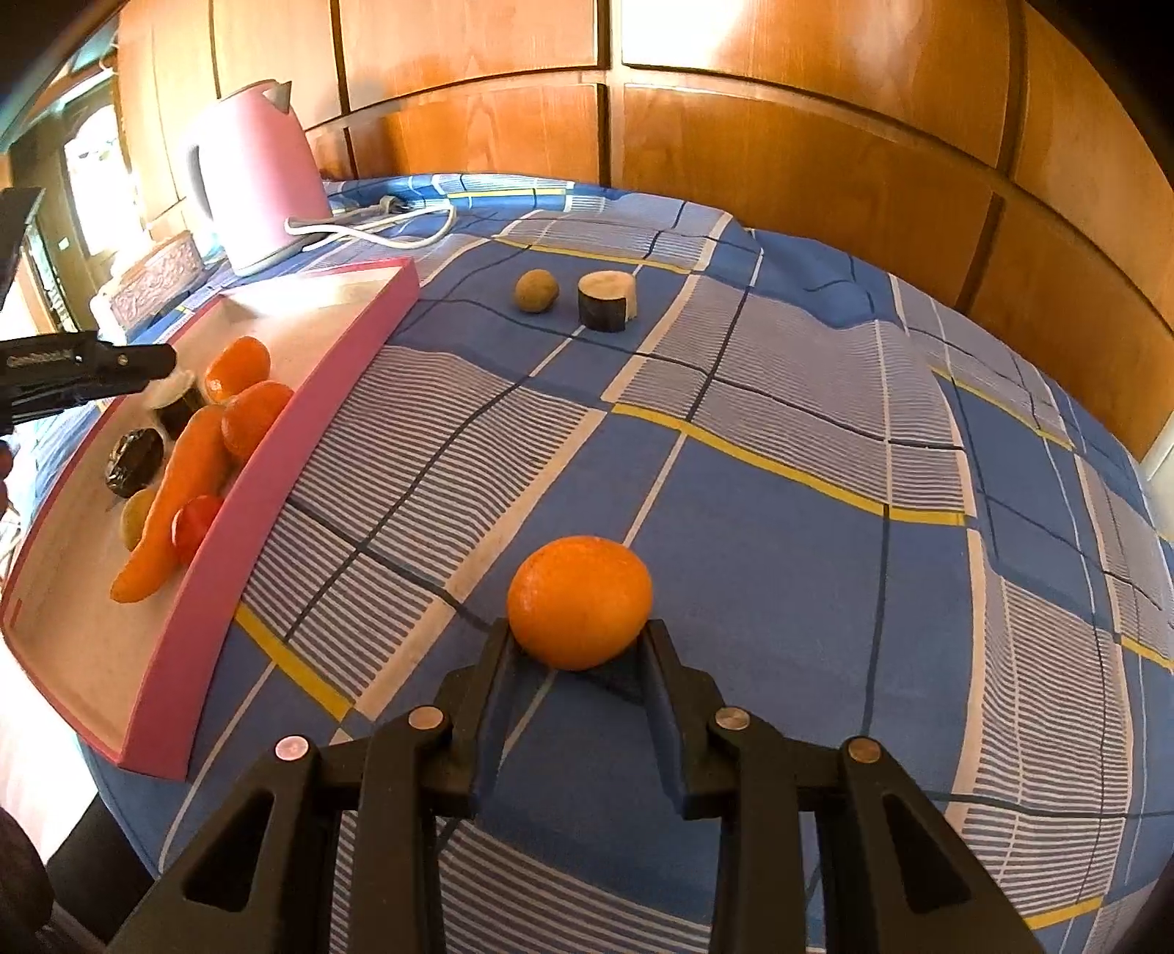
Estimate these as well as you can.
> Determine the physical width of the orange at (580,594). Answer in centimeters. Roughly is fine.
3 cm, roughly.
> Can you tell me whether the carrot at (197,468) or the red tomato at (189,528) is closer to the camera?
The red tomato is closer to the camera.
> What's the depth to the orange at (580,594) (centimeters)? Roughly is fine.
Looks like 11 cm.
